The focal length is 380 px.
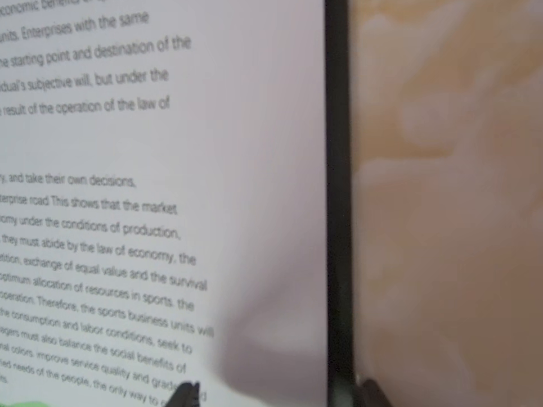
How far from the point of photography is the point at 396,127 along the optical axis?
0.241ft

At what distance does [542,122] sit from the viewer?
2.62 inches

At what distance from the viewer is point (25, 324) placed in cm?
12.5

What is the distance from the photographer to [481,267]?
0.076m

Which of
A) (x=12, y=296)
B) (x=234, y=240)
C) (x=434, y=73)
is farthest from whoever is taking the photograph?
(x=12, y=296)

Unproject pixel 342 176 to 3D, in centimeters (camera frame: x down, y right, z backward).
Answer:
(-0.5, 1.5, -7.9)

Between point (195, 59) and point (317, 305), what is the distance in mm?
59

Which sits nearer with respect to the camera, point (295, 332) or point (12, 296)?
point (295, 332)

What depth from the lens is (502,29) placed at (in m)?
0.065

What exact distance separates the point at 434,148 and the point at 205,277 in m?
0.060

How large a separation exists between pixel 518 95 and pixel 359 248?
0.040m

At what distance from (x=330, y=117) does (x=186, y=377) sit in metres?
0.078

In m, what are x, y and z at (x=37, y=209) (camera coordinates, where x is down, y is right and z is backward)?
(0.002, -0.068, -0.111)

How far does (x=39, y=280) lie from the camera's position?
118 millimetres

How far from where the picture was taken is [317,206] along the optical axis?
3.23 inches

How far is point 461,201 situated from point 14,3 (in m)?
0.116

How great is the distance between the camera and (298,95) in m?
0.077

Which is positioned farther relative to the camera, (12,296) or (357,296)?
(12,296)

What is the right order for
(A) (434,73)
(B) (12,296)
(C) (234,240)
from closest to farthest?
1. (A) (434,73)
2. (C) (234,240)
3. (B) (12,296)

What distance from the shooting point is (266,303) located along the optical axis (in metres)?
0.092

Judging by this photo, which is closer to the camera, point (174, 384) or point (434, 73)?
point (434, 73)

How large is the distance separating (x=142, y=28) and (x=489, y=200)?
0.266ft

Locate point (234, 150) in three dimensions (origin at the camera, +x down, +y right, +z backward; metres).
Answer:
(-0.011, -0.008, -0.085)
